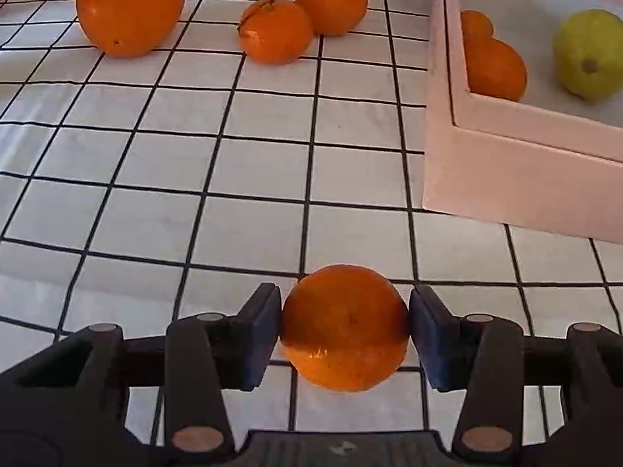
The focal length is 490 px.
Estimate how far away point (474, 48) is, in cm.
25.1
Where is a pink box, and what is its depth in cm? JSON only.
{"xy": [558, 162], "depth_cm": 19.3}
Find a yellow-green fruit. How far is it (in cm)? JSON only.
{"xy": [591, 43], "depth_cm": 27.2}
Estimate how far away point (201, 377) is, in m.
0.071
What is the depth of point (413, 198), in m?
0.232
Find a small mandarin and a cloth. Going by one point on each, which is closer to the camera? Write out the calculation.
Small mandarin: at (273, 25), depth ~ 27.3 cm
Cloth: at (58, 189), depth ~ 21.2 cm
Depths: 21.2 < 27.3
Closer: cloth
